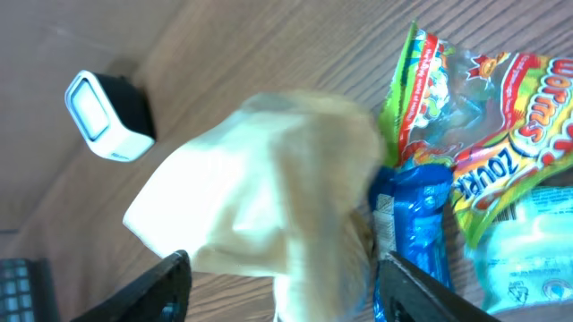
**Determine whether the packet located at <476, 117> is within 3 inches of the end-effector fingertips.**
no

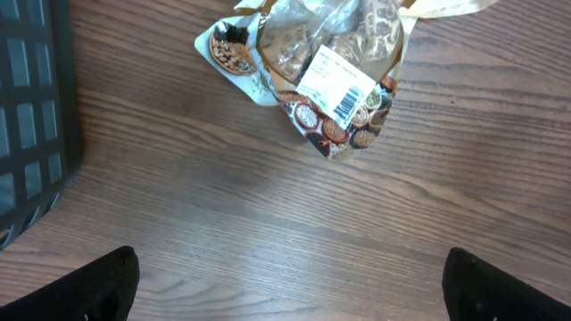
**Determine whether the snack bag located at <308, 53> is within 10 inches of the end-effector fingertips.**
yes

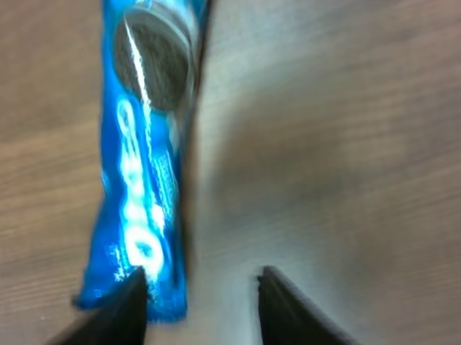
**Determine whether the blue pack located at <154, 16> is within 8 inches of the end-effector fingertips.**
yes

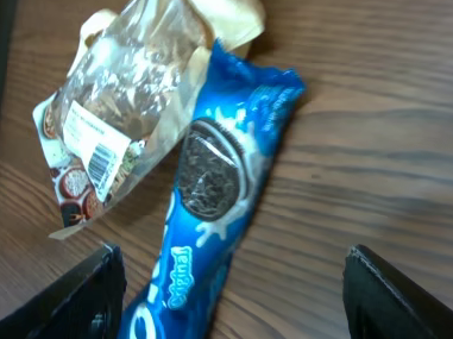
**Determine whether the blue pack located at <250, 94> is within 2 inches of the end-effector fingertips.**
no

